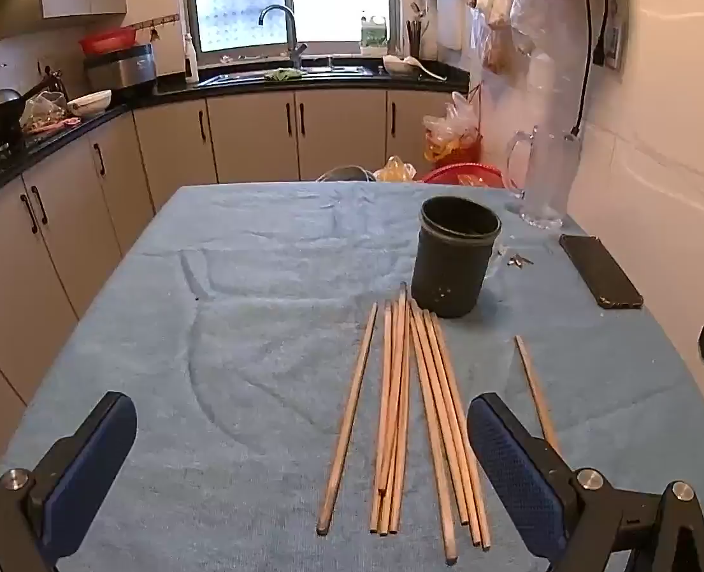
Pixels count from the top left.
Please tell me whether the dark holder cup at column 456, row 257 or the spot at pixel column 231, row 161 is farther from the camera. spot at pixel column 231, row 161
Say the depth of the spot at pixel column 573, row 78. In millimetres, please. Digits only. 686
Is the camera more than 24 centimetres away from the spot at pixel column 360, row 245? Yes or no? Yes
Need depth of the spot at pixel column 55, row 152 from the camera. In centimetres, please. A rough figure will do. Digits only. 91
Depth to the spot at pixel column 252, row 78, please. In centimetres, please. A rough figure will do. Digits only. 143
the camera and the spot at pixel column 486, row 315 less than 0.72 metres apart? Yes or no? Yes
